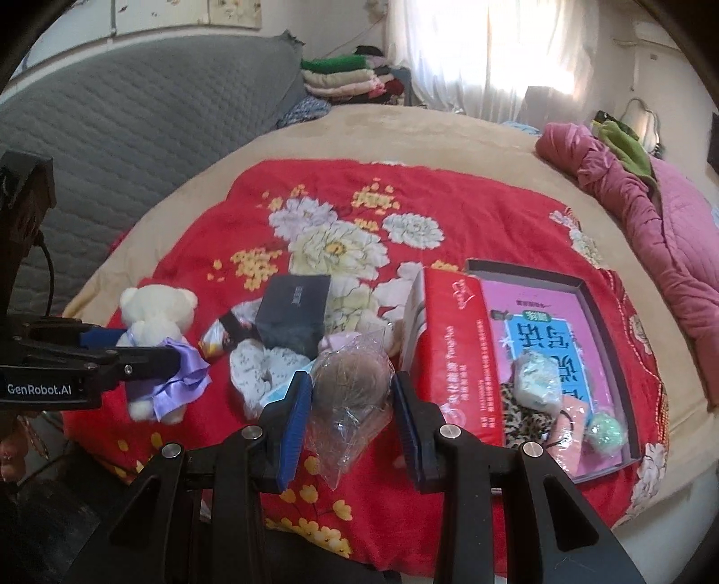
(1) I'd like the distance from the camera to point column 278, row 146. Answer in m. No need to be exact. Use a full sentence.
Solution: Relative to the camera, point column 278, row 146 sits at a depth of 0.86 m.
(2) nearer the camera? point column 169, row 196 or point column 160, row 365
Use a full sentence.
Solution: Comparing how far point column 169, row 196 and point column 160, row 365 are from the camera, the nearer is point column 160, row 365.
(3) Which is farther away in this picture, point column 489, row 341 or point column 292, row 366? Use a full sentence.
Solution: Between point column 489, row 341 and point column 292, row 366, the one lying at greater depth is point column 292, row 366.
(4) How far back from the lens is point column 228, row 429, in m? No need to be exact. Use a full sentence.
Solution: From the viewpoint of this photo, point column 228, row 429 is 0.24 m away.
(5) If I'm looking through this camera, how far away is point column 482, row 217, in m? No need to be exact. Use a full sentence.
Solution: From the lens, point column 482, row 217 is about 0.50 m away.
